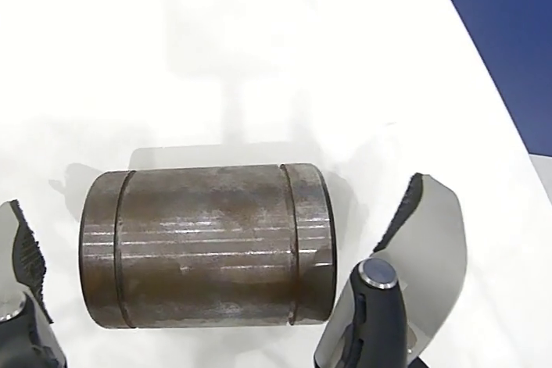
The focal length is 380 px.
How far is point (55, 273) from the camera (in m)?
0.16
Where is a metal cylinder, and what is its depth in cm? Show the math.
Pixel: (188, 245)
Endpoints: (79, 252), (334, 242)
Span in pixels = √((334 − 79)² + (252 − 242)²) = 255 px
Physical span ≈ 7.3 cm
Depth = focal length × physical span / span in pixels = 380 × 7.3 / 255 = 10.9 cm
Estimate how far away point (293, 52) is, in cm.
14.2
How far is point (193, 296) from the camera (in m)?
0.11
